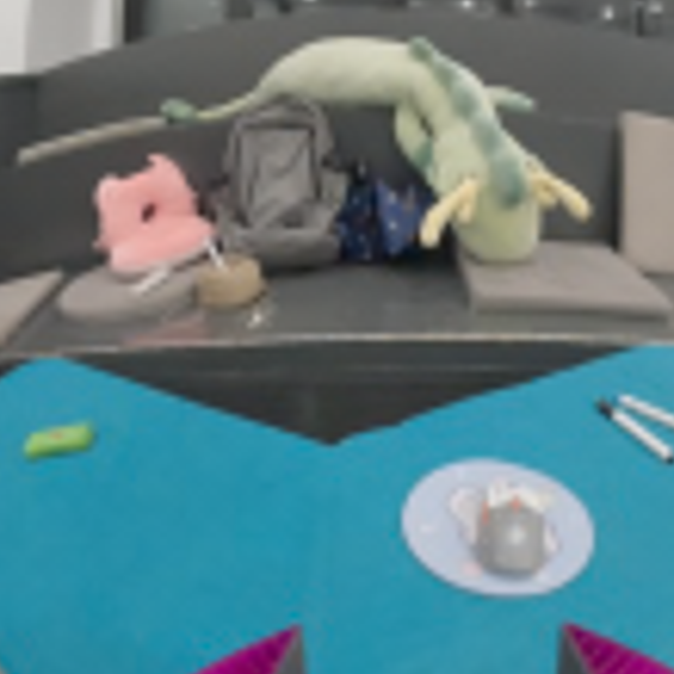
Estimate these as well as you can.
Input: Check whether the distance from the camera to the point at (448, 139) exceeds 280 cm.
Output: nope
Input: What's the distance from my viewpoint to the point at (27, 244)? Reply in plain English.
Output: The depth is 152.4 cm.
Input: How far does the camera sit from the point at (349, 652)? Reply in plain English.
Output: The point at (349, 652) sits about 39.5 cm away.
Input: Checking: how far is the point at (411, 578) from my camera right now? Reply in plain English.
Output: About 46.5 cm.
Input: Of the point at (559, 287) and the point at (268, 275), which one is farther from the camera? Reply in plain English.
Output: That's the point at (268, 275).
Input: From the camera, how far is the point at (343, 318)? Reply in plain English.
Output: I'd say 106.6 cm.
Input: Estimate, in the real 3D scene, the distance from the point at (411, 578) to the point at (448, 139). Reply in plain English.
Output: I'd say 102.6 cm.
